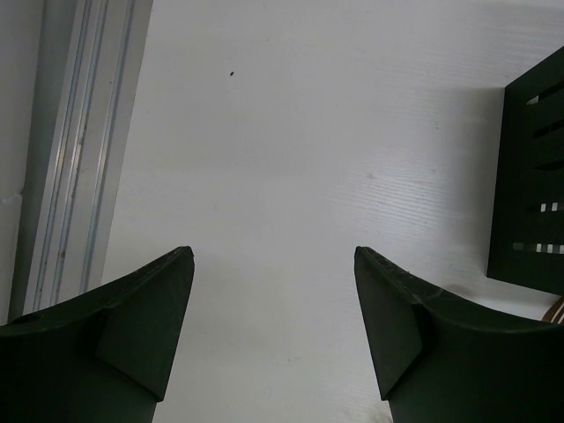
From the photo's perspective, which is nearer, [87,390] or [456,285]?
[87,390]

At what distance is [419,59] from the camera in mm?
340

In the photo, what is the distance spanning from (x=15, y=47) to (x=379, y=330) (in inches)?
18.69

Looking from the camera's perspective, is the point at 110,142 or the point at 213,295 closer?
the point at 213,295

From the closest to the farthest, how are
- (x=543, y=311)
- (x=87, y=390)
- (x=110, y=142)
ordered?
1. (x=87, y=390)
2. (x=543, y=311)
3. (x=110, y=142)

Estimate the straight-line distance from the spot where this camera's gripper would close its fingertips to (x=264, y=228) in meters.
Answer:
0.190

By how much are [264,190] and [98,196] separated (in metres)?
0.181

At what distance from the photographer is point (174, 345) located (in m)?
0.127

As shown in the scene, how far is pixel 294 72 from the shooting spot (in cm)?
34.5

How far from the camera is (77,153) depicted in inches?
14.64

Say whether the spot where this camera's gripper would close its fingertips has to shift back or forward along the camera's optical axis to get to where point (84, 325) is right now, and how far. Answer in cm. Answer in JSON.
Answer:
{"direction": "back", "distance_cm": 7.9}

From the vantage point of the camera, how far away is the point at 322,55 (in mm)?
344

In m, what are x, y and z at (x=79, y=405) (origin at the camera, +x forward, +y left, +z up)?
(0.072, 0.043, -0.040)

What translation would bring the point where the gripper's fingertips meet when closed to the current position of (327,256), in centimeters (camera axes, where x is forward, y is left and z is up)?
(18.5, -4.7, -2.3)

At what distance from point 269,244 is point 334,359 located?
12.7 centimetres

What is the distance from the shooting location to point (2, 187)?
0.378 metres

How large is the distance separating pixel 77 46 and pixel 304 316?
1.265 feet

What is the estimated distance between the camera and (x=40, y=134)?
15.87 inches

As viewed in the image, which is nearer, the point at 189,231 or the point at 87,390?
the point at 87,390

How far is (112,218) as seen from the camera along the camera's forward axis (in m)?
0.347

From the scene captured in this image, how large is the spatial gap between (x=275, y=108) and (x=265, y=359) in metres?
0.247

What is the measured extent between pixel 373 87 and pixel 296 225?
0.512 feet

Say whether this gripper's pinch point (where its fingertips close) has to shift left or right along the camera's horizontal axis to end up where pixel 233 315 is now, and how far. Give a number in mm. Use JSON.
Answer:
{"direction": "left", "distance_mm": 43}

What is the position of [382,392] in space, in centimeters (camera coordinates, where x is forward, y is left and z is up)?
(10.8, -3.1, -5.5)

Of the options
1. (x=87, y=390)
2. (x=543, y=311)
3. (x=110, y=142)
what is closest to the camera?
(x=87, y=390)

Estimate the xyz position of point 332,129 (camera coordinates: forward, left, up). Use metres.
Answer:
(0.340, -0.048, 0.085)

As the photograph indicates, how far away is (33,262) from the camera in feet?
1.252
